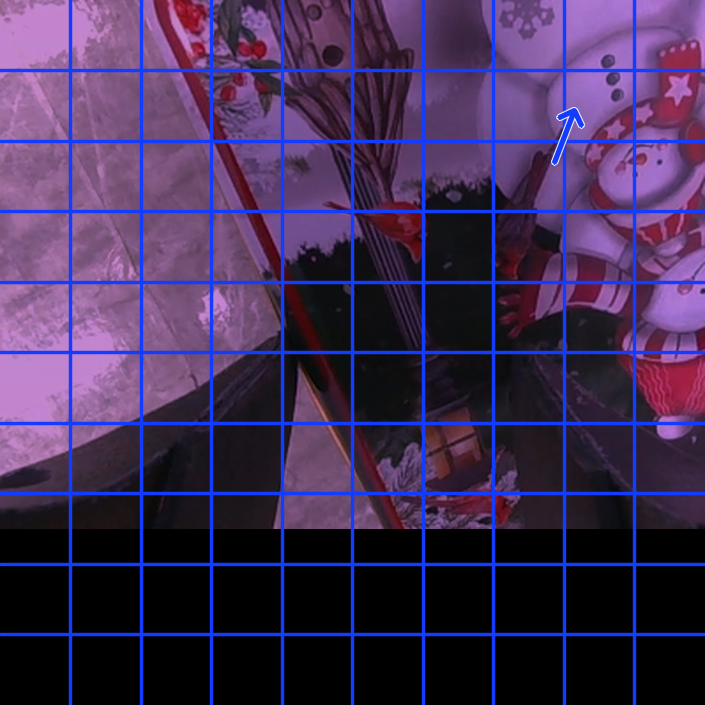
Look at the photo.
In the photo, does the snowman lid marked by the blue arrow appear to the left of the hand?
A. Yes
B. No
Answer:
B.
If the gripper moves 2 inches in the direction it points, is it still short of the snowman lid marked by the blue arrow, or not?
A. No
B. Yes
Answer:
A.
